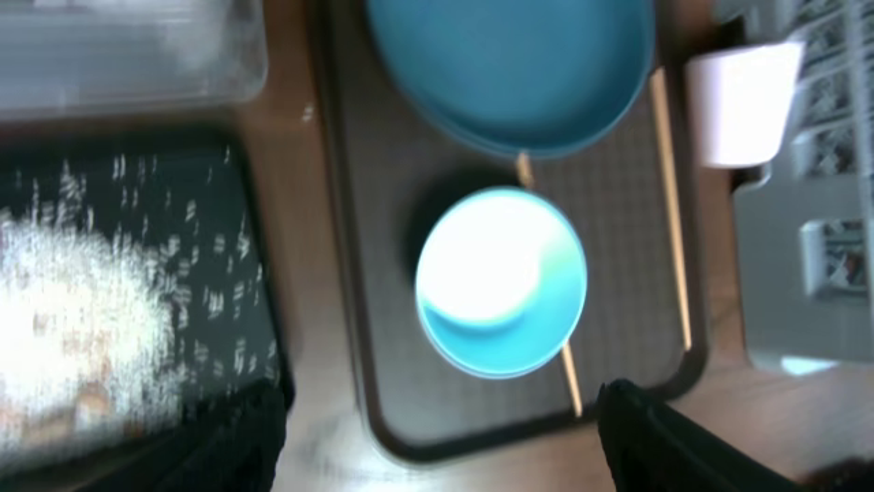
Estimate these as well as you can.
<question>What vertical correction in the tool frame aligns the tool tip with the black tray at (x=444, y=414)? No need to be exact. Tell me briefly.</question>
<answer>Around 184 millimetres down, I think.</answer>
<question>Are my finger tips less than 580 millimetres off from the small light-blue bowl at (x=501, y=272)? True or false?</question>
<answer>True</answer>
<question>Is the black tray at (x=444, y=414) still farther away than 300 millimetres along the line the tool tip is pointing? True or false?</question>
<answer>False</answer>
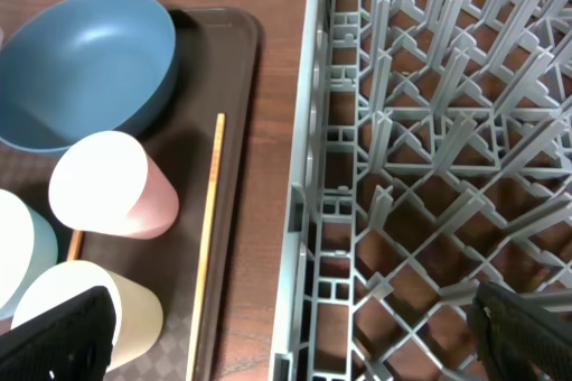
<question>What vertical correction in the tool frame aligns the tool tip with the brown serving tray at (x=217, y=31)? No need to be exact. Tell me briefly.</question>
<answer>Around 56 millimetres up, I think.</answer>
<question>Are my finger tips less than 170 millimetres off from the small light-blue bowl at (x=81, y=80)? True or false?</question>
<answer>False</answer>
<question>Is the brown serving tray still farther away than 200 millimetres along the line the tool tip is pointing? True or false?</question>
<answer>True</answer>
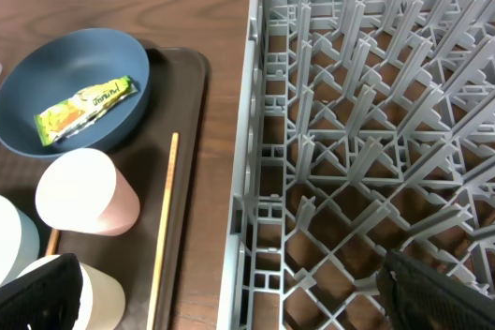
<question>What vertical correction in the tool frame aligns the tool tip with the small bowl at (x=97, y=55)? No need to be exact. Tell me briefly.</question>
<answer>Around 37 millimetres up, I think.</answer>
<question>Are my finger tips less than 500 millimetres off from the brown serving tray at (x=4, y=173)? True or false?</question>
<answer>True</answer>
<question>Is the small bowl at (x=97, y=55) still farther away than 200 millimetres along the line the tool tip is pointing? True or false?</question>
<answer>True</answer>
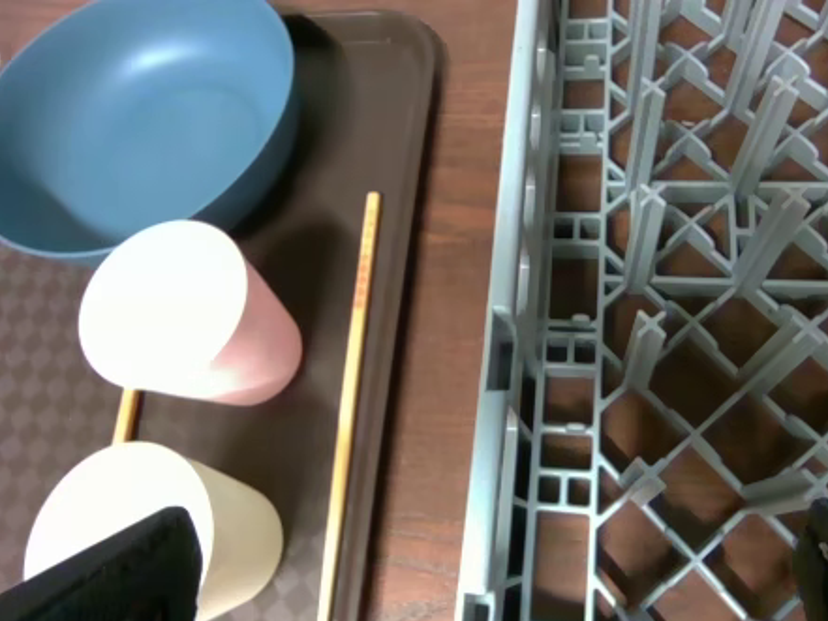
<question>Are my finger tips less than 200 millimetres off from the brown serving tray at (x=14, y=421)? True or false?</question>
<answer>False</answer>
